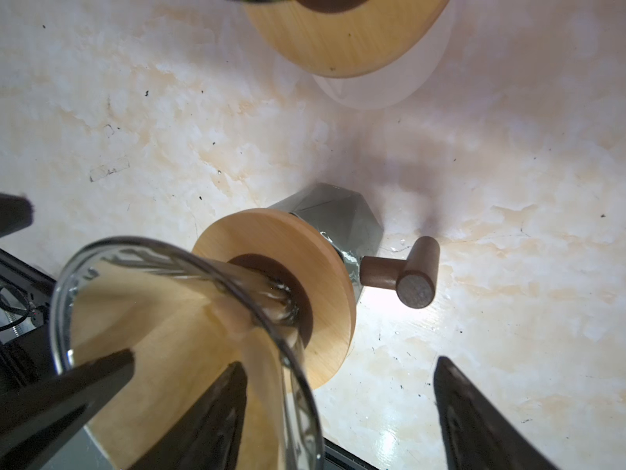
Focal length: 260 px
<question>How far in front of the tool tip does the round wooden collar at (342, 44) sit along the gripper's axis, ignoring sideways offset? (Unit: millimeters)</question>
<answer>68 mm</answer>
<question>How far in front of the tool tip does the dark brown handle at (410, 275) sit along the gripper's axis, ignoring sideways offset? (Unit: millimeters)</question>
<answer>43 mm</answer>
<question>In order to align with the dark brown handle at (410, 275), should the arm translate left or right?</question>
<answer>right</answer>
